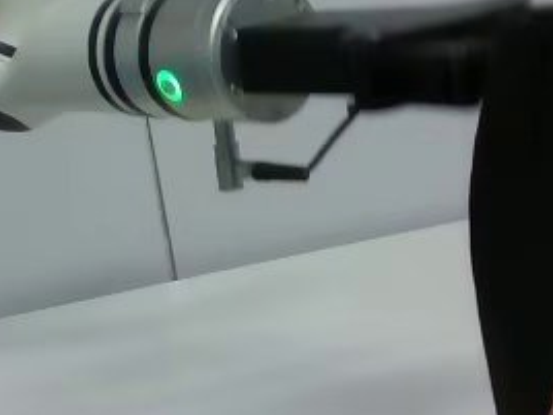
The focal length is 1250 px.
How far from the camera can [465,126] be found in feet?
3.005

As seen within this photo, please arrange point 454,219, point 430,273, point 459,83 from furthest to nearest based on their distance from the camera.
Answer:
1. point 454,219
2. point 430,273
3. point 459,83

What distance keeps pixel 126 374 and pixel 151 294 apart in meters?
0.151

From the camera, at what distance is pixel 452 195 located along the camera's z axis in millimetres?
924

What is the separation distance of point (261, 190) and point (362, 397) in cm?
28.0

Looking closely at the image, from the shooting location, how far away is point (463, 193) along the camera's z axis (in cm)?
92.6

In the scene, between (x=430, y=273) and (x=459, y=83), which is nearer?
(x=459, y=83)

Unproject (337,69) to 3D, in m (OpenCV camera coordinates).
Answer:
(0.021, -0.049, 0.441)

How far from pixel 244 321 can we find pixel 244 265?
0.406 ft

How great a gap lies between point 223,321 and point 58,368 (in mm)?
109

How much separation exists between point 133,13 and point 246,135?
382 millimetres

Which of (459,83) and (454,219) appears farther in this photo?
(454,219)

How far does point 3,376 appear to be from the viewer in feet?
2.414

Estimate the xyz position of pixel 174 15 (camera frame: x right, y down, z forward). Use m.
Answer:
(-0.040, -0.076, 0.487)

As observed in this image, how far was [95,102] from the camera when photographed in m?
0.536

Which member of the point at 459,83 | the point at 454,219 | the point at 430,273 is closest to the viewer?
the point at 459,83

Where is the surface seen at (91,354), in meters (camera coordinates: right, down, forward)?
(-0.112, 0.089, 0.756)

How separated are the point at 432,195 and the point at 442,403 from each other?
0.329m

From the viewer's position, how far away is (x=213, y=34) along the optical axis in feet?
1.538

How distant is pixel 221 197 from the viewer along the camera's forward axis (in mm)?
884

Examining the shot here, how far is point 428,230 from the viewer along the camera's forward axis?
911 millimetres

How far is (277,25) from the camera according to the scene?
0.466m
